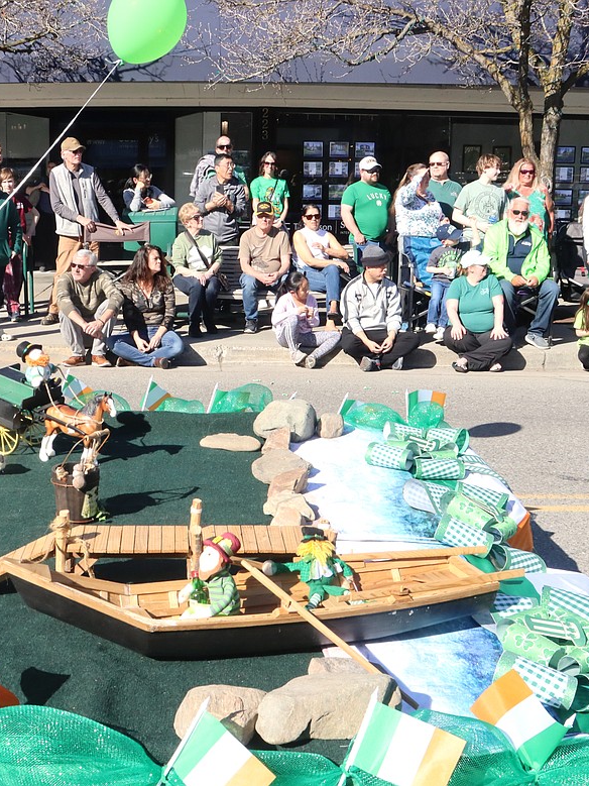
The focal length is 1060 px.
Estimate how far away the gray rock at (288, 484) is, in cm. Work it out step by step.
Edges: (268, 485), (308, 478)
Real span ≈ 26.7 cm
Span in the image = √((308 − 268)² + (485 − 478)²) = 41 px
Depth = focal length × real span ÷ span in the image = 1060 × 26.7 ÷ 41 = 690.3 cm
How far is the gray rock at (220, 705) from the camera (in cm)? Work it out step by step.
Edges: (175, 712), (256, 720)
Real span ≈ 33.0 cm
Span in the image = √((256 − 175)² + (720 − 712)²) = 81 px
Depth = focal length × real span ÷ span in the image = 1060 × 33.0 ÷ 81 = 431.9 cm
